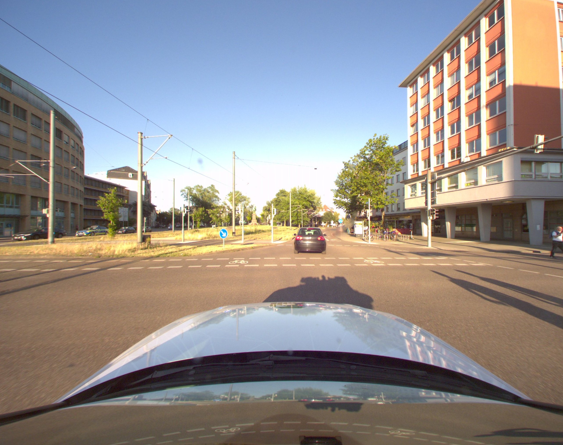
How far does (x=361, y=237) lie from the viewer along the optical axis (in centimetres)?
2816

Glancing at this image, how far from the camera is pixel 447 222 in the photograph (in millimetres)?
26656

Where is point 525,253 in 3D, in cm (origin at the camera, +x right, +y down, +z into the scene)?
(1552, 193, 1329)

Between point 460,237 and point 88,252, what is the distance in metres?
36.4

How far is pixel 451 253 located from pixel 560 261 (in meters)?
3.97

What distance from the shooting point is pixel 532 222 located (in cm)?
1822

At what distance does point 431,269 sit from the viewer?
7300 mm

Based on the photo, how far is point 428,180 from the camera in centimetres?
1716

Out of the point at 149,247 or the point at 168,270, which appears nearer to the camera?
the point at 168,270

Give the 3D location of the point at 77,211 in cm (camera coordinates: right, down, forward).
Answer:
(-4875, -265, 5166)

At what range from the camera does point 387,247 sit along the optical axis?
16346 millimetres

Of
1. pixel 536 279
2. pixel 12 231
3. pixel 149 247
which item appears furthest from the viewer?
pixel 12 231

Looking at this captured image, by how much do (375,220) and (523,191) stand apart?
34277 millimetres

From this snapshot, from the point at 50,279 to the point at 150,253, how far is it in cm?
525

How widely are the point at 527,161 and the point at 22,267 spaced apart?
33445 millimetres

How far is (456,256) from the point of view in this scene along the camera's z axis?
36.5ft

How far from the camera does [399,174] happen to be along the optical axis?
43214 mm

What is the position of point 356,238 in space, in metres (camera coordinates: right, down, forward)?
(9.36, 1.93, 26.38)

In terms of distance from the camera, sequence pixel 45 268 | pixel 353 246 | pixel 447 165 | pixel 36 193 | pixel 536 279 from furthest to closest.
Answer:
1. pixel 36 193
2. pixel 447 165
3. pixel 353 246
4. pixel 45 268
5. pixel 536 279

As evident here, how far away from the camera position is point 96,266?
8170 millimetres

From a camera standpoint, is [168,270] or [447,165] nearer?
[168,270]

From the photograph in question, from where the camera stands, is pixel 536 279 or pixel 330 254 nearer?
pixel 536 279

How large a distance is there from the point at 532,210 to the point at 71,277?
30.5 meters
